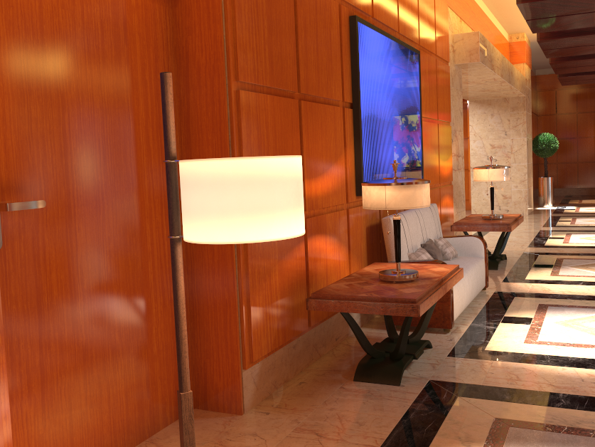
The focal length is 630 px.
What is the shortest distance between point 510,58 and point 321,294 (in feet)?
39.9

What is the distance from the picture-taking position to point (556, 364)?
421 cm

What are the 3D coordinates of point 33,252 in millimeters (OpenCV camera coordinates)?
(-1121, 121, 2714)

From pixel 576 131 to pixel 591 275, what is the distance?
14.6 metres

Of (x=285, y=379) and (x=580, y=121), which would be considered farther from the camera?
(x=580, y=121)

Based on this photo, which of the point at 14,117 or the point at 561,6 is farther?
the point at 561,6

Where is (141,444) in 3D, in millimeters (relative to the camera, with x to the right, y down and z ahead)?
(-807, 1145, 3326)

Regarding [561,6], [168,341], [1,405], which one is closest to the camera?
[1,405]

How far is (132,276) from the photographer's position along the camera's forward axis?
3.28 m

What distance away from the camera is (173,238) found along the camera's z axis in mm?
1626

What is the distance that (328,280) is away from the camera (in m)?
4.63

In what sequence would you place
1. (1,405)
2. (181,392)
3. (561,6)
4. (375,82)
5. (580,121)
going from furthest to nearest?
(580,121), (561,6), (375,82), (1,405), (181,392)

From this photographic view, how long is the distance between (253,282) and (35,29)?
5.68 feet

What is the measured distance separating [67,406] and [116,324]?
45 cm

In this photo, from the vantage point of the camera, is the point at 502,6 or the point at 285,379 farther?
the point at 502,6

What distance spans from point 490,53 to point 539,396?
7170 millimetres

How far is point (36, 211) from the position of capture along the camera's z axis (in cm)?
273

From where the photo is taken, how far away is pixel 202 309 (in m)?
3.68

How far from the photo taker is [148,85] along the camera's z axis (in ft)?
11.1

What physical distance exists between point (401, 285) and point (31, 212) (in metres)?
2.29

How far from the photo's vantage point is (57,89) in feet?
9.27

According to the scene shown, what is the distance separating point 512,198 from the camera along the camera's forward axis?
1462cm

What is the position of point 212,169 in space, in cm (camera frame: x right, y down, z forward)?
(-19, -12, 141)
